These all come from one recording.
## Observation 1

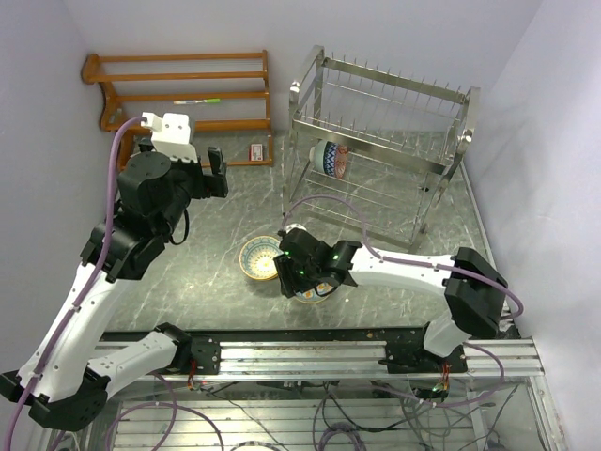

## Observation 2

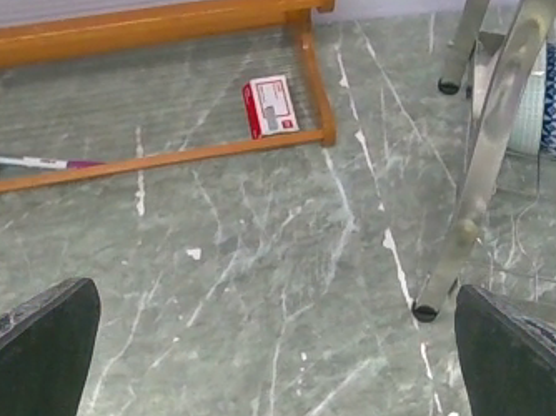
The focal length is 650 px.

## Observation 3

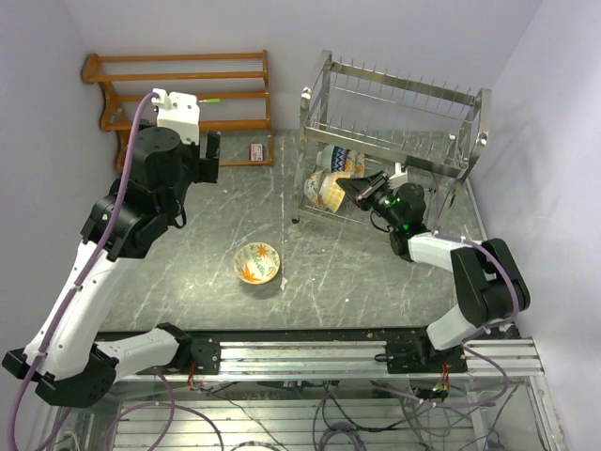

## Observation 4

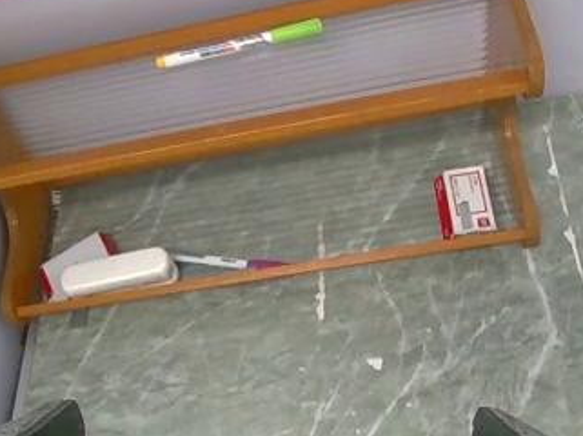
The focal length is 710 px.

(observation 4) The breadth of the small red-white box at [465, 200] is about 46 mm.
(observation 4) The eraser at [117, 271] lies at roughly 658 mm from the camera.
